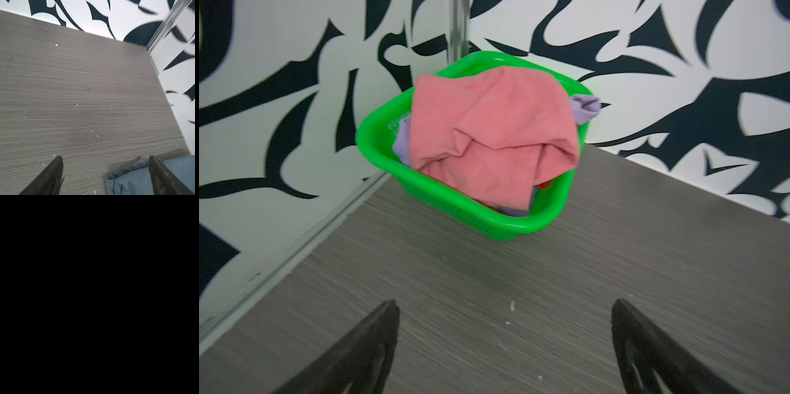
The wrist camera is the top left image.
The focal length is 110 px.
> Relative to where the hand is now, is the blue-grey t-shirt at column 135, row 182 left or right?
Right.
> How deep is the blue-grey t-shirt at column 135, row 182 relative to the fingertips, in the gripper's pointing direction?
5.5 centimeters.
